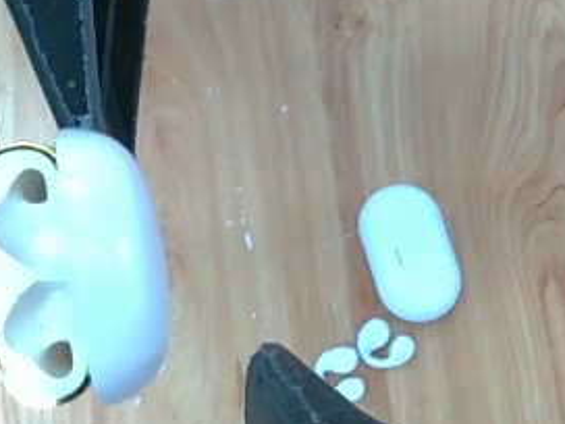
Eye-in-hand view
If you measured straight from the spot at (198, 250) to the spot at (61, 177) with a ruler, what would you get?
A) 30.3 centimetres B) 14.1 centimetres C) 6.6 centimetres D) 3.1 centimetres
A)
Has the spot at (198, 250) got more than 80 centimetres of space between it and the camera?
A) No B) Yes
A)
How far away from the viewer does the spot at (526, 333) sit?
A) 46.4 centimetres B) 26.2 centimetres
A)
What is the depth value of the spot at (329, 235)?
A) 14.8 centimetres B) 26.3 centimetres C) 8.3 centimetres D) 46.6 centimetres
D)
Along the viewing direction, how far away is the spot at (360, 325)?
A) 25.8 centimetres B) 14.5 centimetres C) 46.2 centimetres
C)
